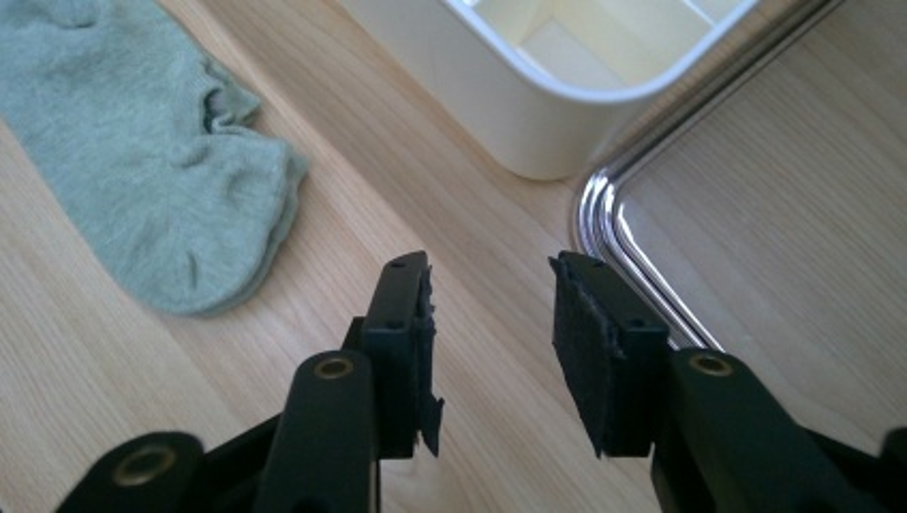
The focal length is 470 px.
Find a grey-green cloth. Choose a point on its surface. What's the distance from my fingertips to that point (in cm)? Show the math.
Where the fingertips would meet: pixel (489, 283), depth ≈ 11.2 cm
Grey-green cloth: pixel (127, 112), depth ≈ 18.2 cm
Forward = object depth - fingertip depth = 18.2 - 11.2 = 7.0 cm
Right of the fingertips ≈ -13.7 cm
Down from the fingertips ≈ -6.4 cm
Total distance = sqrt(forward^2 + right^2 + down^2) = sqrt(7.0^2 + (-13.7)^2 + (-6.4)^2) = 16.7 cm
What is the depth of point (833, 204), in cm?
17.7
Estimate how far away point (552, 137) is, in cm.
13.1
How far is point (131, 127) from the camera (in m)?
0.181
